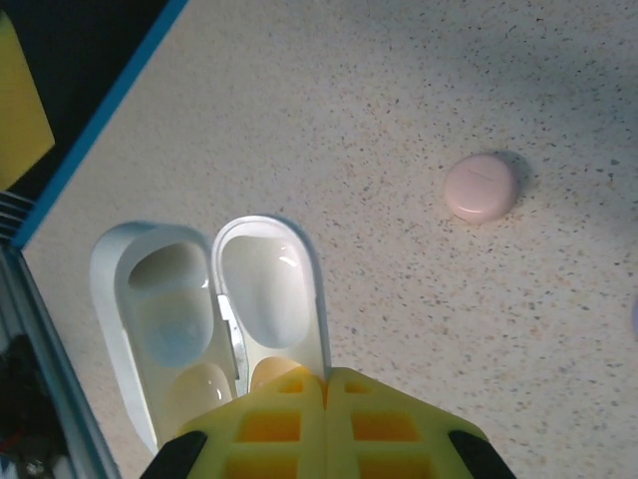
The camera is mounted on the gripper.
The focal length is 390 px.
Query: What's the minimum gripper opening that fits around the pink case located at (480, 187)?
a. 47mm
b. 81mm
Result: a
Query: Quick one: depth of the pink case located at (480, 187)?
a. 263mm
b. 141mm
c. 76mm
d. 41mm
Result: a
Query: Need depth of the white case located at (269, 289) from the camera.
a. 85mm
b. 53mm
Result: a
